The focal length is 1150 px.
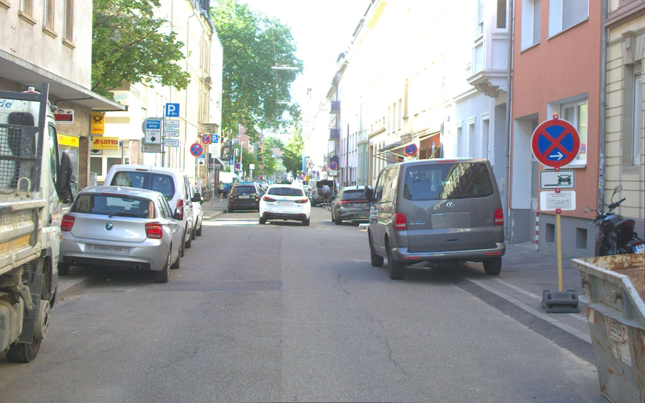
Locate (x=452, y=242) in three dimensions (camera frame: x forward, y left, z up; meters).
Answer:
(18.31, -2.10, -0.71)

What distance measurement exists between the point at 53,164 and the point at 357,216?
3468cm

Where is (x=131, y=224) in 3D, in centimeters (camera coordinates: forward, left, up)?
(1709, 281, -39)

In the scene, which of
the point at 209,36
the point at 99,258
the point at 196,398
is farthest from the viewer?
the point at 209,36

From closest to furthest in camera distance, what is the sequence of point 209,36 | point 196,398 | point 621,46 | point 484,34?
point 196,398
point 621,46
point 484,34
point 209,36

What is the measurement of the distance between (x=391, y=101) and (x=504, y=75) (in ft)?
132

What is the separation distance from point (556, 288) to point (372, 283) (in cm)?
307

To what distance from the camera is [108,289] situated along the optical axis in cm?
1705

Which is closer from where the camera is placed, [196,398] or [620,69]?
[196,398]

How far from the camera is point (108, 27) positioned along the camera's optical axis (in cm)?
3861

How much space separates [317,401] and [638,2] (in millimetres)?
13302

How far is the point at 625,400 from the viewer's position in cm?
831

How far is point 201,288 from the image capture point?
16.8 m

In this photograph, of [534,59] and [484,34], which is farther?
[484,34]

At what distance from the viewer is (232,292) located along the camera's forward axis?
16.4m

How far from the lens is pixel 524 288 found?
55.4ft

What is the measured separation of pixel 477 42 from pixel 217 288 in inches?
841

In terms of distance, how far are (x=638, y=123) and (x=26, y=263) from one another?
14.2 metres

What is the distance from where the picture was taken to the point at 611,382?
28.3ft

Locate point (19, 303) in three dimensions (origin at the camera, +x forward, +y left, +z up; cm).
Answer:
(841, 220, -77)

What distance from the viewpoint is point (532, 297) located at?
1572 centimetres

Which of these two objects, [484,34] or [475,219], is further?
[484,34]

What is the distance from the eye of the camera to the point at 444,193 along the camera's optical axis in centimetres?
1841
